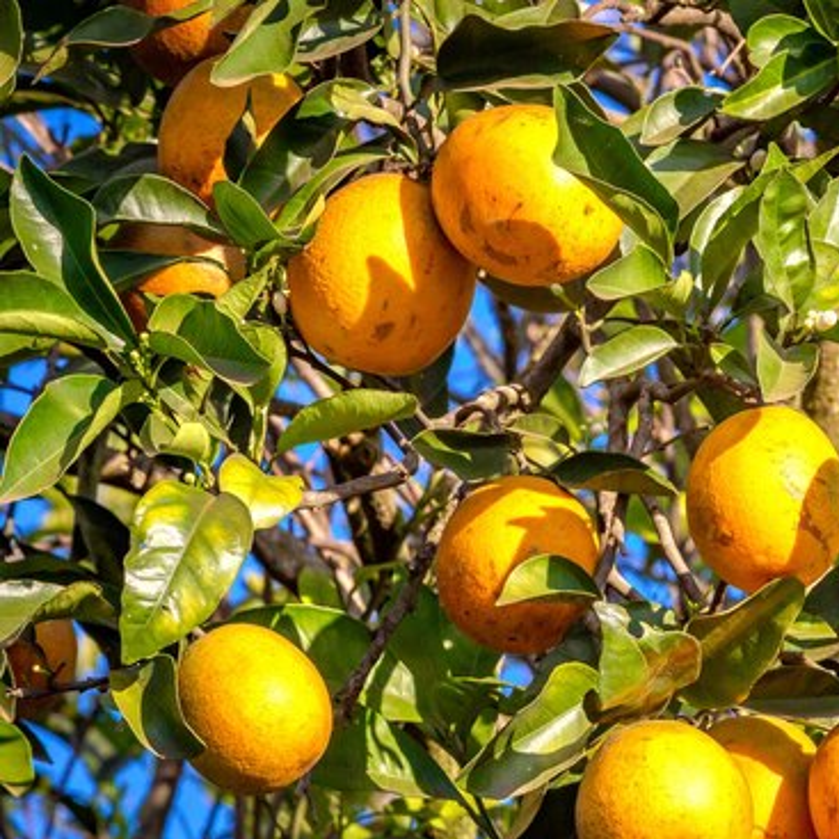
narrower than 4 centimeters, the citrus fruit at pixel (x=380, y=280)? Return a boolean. False
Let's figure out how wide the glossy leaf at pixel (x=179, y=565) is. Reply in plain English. Best guess: 3.9 centimeters.
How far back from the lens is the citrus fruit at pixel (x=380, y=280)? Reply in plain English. About 120.1 centimeters.
